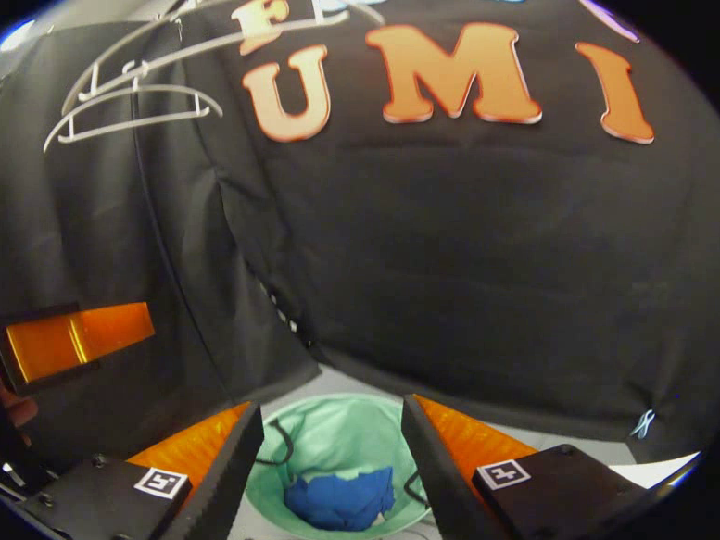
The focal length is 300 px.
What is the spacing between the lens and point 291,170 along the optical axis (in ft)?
1.951

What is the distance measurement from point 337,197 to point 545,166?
401 millimetres

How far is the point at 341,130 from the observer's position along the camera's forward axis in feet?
1.679

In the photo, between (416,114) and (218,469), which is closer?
(218,469)

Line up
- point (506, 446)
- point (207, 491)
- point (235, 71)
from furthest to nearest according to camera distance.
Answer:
point (235, 71), point (506, 446), point (207, 491)

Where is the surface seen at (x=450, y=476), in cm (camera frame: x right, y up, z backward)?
(3.2, -7.4, -7.0)

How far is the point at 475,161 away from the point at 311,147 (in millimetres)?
322

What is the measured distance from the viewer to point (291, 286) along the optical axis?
69.1 centimetres

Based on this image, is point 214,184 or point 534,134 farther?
point 214,184

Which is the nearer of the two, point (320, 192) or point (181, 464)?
point (181, 464)

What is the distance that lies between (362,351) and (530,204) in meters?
0.530

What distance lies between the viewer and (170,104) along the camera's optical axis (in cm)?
47.8

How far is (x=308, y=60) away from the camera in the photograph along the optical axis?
444 millimetres

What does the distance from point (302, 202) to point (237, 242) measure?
0.198m

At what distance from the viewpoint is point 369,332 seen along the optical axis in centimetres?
67.9

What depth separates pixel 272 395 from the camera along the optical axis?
663 millimetres

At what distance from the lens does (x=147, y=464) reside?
60 mm

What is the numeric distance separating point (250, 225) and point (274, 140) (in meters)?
0.233

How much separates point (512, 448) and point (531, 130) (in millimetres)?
479

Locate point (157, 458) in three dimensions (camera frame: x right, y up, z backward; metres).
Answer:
(-0.070, -0.077, -0.066)

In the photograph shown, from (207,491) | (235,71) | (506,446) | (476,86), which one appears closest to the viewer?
(207,491)

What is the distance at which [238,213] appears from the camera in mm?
644

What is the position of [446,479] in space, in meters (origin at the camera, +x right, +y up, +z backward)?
(0.031, -0.075, -0.070)
